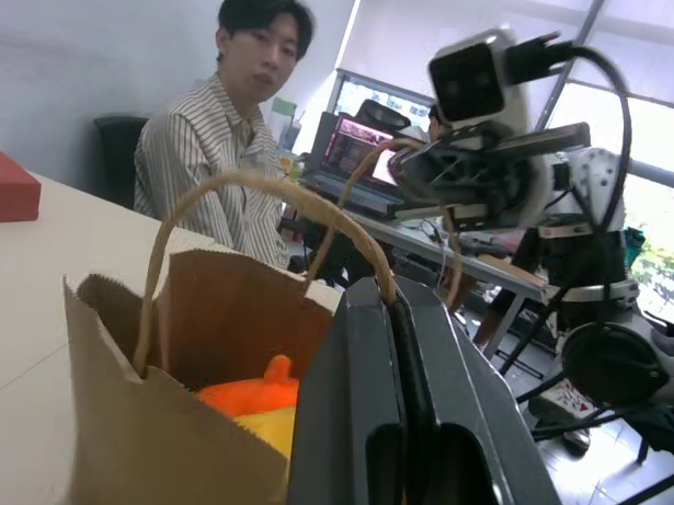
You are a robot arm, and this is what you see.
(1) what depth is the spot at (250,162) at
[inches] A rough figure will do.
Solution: 46
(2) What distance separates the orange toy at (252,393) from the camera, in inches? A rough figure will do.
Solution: 11
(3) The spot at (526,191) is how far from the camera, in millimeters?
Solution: 250
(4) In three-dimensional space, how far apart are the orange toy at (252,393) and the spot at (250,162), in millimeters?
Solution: 964
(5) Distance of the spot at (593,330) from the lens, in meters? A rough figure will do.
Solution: 0.33
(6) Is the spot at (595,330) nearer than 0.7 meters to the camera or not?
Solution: Yep.
